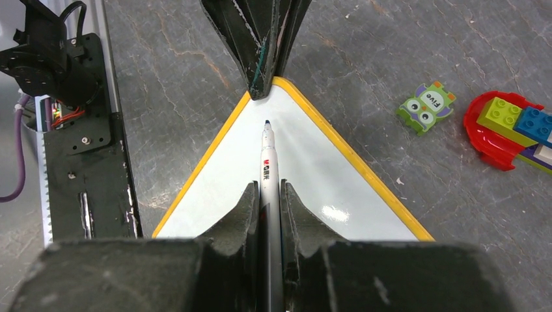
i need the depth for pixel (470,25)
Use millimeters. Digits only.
421
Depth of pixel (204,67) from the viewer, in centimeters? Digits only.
43.3
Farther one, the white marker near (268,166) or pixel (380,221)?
pixel (380,221)
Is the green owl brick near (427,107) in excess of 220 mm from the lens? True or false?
true
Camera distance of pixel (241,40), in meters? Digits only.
0.187
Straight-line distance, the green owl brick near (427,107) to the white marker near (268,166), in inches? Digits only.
12.4
